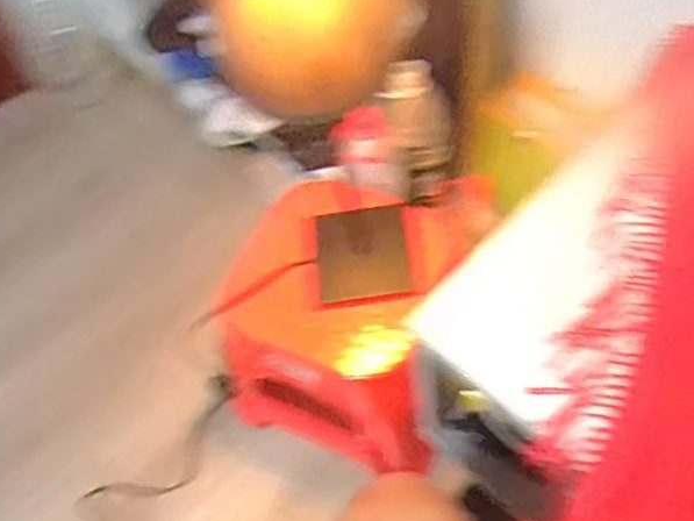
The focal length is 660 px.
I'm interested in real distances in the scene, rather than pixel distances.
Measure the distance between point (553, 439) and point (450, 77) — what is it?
610 millimetres

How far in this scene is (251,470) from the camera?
92.0 cm

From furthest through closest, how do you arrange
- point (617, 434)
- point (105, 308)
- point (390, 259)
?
point (105, 308) > point (390, 259) > point (617, 434)

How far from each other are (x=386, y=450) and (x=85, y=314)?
2.014ft

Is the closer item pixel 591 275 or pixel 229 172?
pixel 591 275

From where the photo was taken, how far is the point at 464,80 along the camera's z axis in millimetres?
945

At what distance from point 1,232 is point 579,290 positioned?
3.595 feet

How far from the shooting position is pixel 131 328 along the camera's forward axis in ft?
3.838

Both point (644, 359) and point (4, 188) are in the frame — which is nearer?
point (644, 359)

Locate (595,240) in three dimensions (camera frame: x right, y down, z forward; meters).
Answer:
(0.217, -0.018, 0.562)

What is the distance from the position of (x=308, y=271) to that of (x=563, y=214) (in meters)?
0.325

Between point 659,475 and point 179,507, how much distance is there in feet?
2.247

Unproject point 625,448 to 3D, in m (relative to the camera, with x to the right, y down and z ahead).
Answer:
(0.206, 0.138, 0.466)

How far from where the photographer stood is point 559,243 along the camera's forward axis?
0.566 m

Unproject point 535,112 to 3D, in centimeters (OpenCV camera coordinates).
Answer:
(27.1, -21.2, 94.1)

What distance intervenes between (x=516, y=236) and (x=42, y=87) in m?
1.109

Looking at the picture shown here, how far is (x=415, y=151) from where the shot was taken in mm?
958

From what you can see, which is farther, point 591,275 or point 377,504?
point 591,275

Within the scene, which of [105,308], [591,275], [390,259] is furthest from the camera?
[105,308]

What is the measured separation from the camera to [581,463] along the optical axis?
46.9cm

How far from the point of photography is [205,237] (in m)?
1.232

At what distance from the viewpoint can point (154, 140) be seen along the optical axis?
4.230ft

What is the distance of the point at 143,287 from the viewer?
47.54 inches
